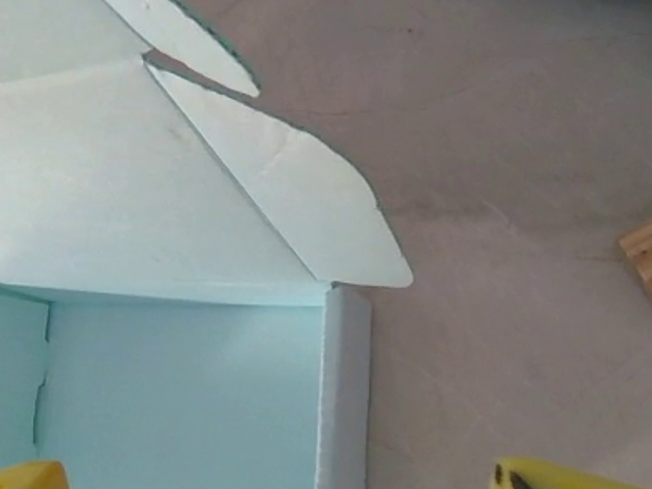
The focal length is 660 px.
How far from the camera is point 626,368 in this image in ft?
0.673

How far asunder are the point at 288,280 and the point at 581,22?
0.134 m

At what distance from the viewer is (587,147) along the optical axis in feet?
0.728

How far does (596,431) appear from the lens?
0.204 meters

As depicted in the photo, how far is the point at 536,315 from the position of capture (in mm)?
217

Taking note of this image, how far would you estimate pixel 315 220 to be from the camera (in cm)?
15.8

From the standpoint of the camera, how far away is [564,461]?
0.205 meters

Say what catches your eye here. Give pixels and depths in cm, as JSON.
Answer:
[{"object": "paper box", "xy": [178, 433], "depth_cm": 24.9}]

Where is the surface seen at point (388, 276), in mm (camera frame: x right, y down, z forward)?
(17, 9, 184)

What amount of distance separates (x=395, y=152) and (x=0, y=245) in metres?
0.141

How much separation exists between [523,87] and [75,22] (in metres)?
0.170

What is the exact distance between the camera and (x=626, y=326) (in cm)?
20.7

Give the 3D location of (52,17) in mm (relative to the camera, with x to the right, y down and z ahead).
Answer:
(-44, -37, 103)

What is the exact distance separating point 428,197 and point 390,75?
51mm

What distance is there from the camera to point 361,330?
22.0cm

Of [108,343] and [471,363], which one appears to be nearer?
[471,363]

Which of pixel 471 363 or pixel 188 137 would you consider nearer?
pixel 188 137

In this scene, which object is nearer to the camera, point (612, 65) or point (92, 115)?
point (92, 115)
